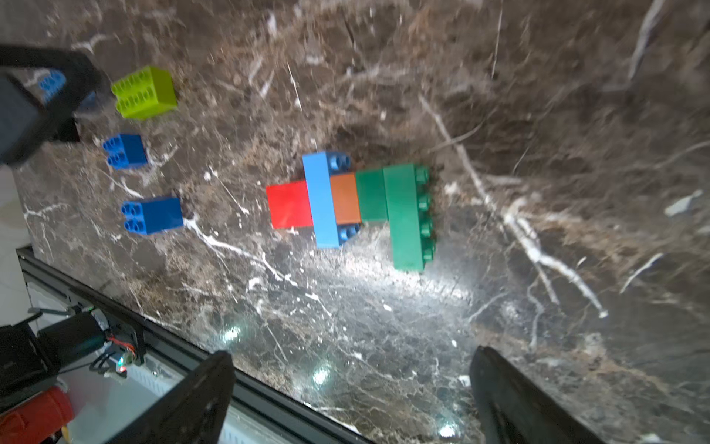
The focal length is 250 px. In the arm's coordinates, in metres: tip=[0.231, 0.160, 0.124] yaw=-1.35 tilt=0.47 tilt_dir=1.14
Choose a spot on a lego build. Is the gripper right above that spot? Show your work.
Lego build: at (346, 200)
Where the gripper would land: (408, 264)
Error right in the image ≈ -0.038 m
Error up in the image ≈ 0.049 m
Image right, in the arm's axes = (cos(yaw), sin(yaw)) = (cos(-1.35), sin(-1.35)) = (0.219, -0.976)
Image up, in the arm's axes = (-sin(yaw), cos(yaw)) = (0.976, 0.219)
Move = error right × image right + error up × image up = -0.038 × (0.219, -0.976) + 0.049 × (0.976, 0.219) = (0.040, 0.048) m
New position = tip + move = (0.231, 0.160) + (0.040, 0.048) = (0.271, 0.208) m
Length of the move = √(0.040² + 0.048²) = 0.062 m
Lined up (within 0.02 m)? 0.062 ≥ 0.02, so no
